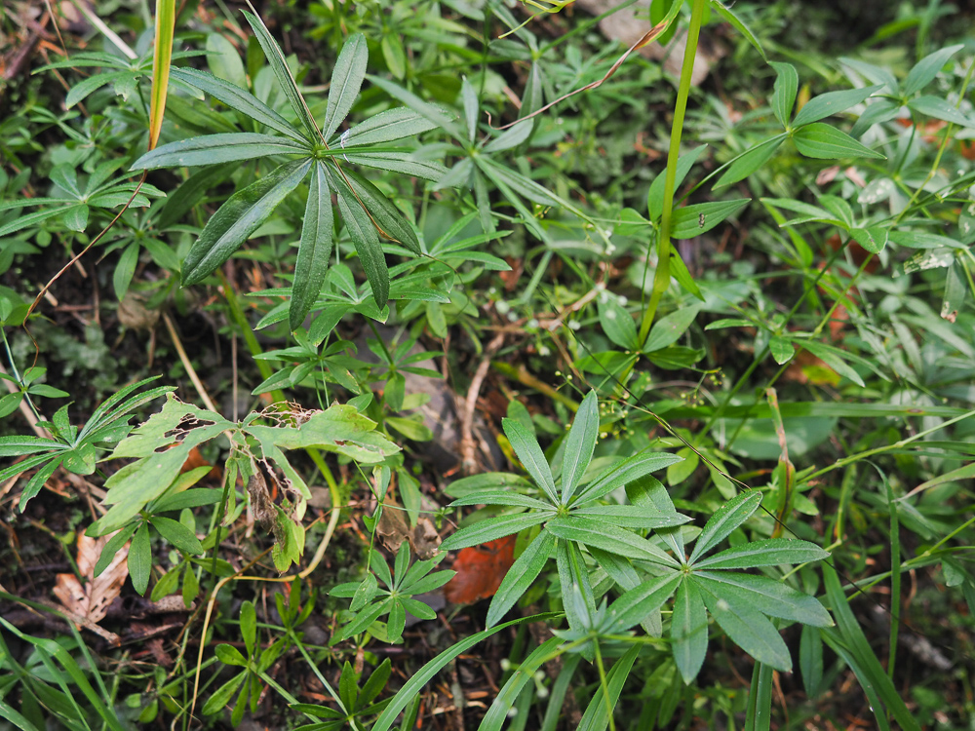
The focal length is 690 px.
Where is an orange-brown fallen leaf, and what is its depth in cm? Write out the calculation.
Pixel: (94, 585)
Opposite edges: (75, 614), (113, 534)
Span in pixels = sqrt((113 - 75)^2 + (614 - 534)^2) = 89 px
Actual span: about 3.0 cm
Depth = focal length * actual span / span in pixels = 690 * 3.0 / 89 = 23.3 cm
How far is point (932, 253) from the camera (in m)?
0.244
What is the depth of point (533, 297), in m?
0.322
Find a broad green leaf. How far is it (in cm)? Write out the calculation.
Pixel: (216, 151)
Opposite edges: (133, 163), (306, 143)
Span in pixels = sqrt((306 - 133)^2 + (163 - 143)^2) = 174 px
Actual span: about 4.5 cm
Depth = focal length * actual span / span in pixels = 690 * 4.5 / 174 = 17.8 cm
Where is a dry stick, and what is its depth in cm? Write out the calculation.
Pixel: (589, 87)
Opposite edges: (499, 130), (667, 24)
Span in pixels = sqrt((667 - 499)^2 + (130 - 24)^2) = 199 px
Actual span: about 5.9 cm
Depth = focal length * actual span / span in pixels = 690 * 5.9 / 199 = 20.5 cm
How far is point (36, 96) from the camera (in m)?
0.285
